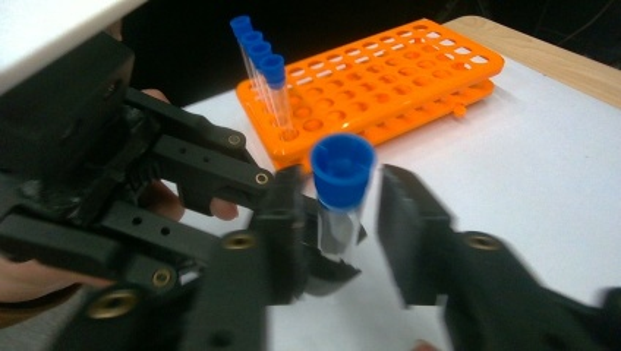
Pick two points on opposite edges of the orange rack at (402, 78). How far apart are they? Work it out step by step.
Real size ≈ 23.9 cm
Edges: (257, 130), (490, 51)
Apparent size = √((490 - 257)² + (130 - 51)²) = 246 px
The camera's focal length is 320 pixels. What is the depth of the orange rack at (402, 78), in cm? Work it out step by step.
Distance from the camera = focal length × real size / apparent size = 320 × 23.9 / 246 = 31.1 cm
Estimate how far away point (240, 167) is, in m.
0.139
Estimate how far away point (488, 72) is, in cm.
29.4
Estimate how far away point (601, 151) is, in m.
0.272
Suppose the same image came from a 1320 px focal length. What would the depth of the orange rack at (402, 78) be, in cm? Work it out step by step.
Distance from the camera = focal length × real size / apparent size = 1320 × 23.9 / 246 = 128.2 cm
